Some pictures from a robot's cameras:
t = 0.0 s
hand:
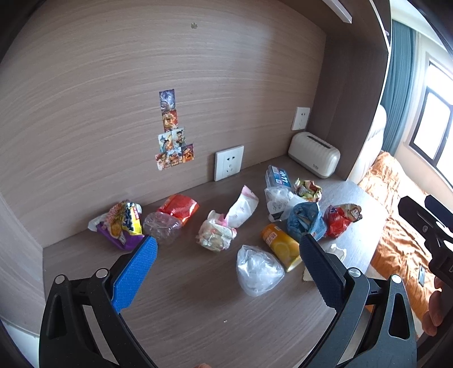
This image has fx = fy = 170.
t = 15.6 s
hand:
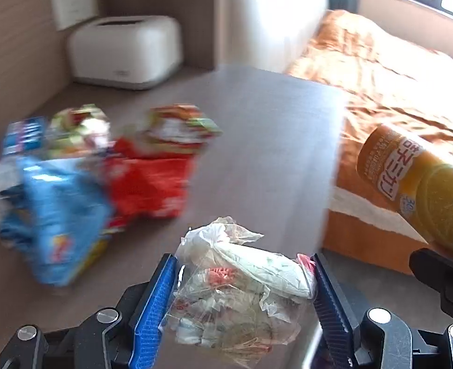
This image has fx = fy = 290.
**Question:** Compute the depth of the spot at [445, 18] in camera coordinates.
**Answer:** It's 1489 millimetres away.

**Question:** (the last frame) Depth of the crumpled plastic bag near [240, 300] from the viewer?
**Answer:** Close to 98 millimetres.

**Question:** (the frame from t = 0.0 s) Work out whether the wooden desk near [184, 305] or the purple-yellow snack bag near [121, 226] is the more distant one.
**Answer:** My answer is the purple-yellow snack bag.

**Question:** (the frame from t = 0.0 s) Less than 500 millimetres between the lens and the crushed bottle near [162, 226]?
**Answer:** Yes.

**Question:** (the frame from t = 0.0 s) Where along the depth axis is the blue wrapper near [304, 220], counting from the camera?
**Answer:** I'd say 309 millimetres.

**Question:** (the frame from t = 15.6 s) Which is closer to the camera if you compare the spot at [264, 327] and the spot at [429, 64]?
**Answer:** The spot at [264, 327], I think.

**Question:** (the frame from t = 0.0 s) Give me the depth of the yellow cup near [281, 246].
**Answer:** About 284 millimetres.

